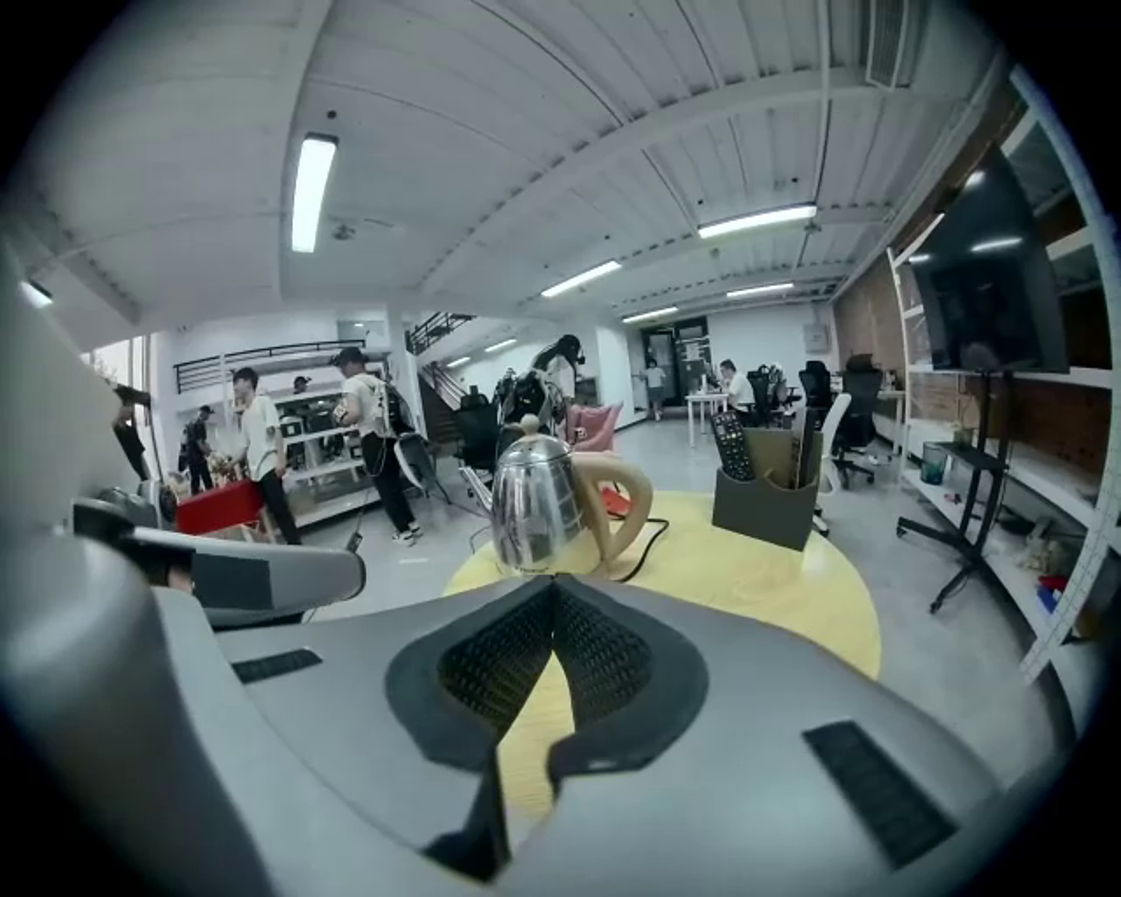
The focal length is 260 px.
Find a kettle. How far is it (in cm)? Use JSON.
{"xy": [550, 524], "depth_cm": 29.1}
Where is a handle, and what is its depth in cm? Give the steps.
Position in the image: (598, 468)
Edges: (589, 512), (652, 499)
Span in the image = sqrt((652 - 589)**2 + (512 - 499)**2) = 64 px
Physical span ~ 7.8 cm
Distance = focal length * physical span / span in the image = 260 * 7.8 / 64 = 31.7 cm
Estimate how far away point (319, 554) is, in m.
0.095
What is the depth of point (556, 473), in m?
0.301
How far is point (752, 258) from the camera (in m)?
3.191
